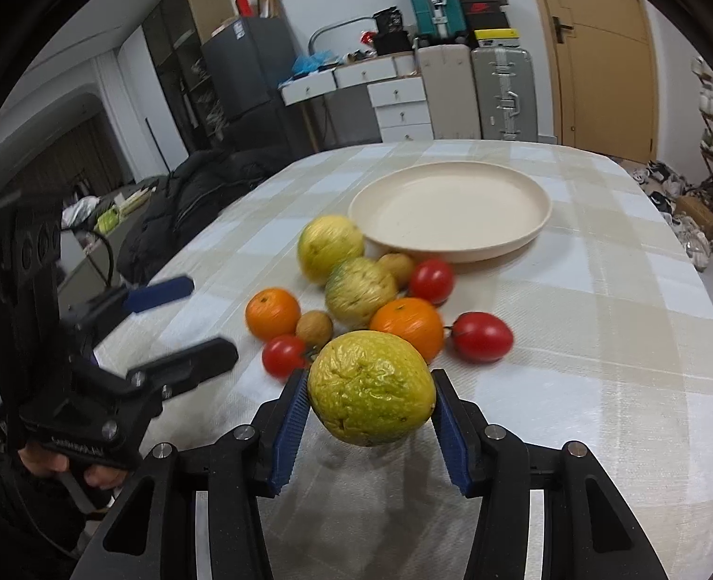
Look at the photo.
The photo places the wrinkled yellow-green citrus @ (372, 388) at a depth of 0.091 m.
The actual distance between the wrinkled yellow-green citrus @ (372, 388) and point (199, 99) is close to 3.003 m.
Relative to the camera, the dark jacket @ (190, 198) sits at a depth of 0.696 m.
For point (437, 381) versus point (508, 450), closer to the camera is point (508, 450).
The photo places point (328, 299) at a depth of 0.179 m.
Comparing how far point (199, 99) and point (534, 247) are from the camera, the nearer is point (534, 247).
By my estimate, point (594, 396) is 0.110 m from the camera.
The camera sees point (396, 542) at a depth of 0.093 m.
